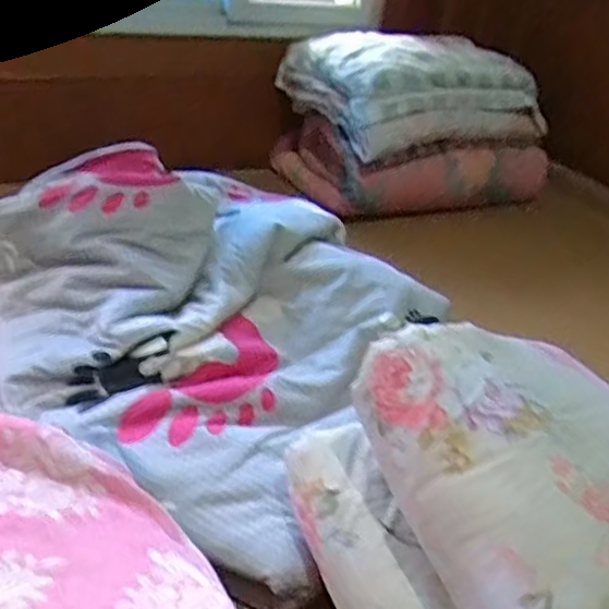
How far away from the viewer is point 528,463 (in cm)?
56.8

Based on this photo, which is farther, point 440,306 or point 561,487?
point 440,306

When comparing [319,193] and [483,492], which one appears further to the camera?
[319,193]

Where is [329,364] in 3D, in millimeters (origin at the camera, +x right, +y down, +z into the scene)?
(39, 92, 1010)

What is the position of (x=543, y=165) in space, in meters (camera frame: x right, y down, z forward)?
(0.630, -0.368, 1.733)

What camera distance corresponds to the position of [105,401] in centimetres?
87.1

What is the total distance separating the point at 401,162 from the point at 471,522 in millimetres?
1138

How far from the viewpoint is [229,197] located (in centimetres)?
139.1

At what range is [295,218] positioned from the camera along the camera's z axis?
1.233 metres

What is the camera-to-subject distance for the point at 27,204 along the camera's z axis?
994 millimetres

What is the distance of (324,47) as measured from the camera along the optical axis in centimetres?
158.3

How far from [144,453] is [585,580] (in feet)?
1.698

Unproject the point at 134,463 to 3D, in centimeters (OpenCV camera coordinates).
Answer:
(-20.7, 19.4, 80.2)

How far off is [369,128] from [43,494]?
42.80 inches

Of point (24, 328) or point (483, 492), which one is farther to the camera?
point (24, 328)

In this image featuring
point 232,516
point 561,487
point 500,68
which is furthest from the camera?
point 500,68

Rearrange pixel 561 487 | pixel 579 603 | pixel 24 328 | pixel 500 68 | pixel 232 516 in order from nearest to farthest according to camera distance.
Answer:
1. pixel 579 603
2. pixel 561 487
3. pixel 232 516
4. pixel 24 328
5. pixel 500 68

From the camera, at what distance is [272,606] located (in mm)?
756

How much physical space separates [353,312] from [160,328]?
33.4 centimetres

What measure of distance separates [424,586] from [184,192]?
71.7 cm

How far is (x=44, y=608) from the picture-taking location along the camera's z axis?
52.8 centimetres

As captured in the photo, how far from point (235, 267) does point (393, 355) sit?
471 mm

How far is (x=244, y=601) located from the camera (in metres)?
0.759
